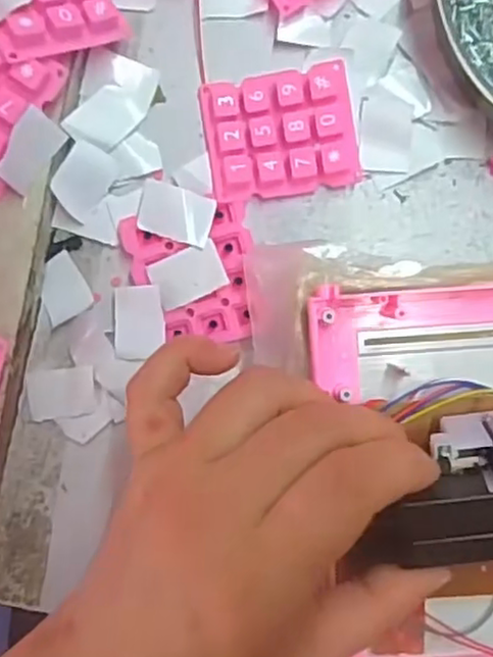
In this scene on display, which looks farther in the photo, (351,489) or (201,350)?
(201,350)

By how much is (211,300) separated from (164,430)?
0.072m

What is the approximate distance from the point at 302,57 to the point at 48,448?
19.4cm

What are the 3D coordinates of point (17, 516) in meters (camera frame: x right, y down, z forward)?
(-0.098, 0.081, 0.295)

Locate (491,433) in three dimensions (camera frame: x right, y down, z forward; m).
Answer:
(0.081, 0.034, 0.226)

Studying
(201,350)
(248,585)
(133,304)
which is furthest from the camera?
(133,304)

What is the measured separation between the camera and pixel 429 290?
25.2 centimetres

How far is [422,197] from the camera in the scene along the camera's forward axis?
11.11 inches

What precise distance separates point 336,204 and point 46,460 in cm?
16.3

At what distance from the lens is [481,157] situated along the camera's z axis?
27.9 centimetres

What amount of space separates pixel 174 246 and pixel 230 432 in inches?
3.76

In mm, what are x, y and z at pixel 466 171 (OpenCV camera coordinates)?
(90, -64, 280)

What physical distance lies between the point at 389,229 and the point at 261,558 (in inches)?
6.08

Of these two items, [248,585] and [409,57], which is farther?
[409,57]

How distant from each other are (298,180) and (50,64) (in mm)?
104

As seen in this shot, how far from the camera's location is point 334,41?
0.917 feet

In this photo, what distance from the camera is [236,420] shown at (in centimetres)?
21.1

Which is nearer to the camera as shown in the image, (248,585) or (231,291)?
(248,585)

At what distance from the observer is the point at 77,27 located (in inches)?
10.17

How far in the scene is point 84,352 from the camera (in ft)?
0.946

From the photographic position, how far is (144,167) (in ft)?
0.927

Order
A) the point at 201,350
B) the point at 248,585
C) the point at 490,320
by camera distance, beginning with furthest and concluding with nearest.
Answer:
1. the point at 490,320
2. the point at 201,350
3. the point at 248,585

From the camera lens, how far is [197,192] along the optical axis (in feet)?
0.911
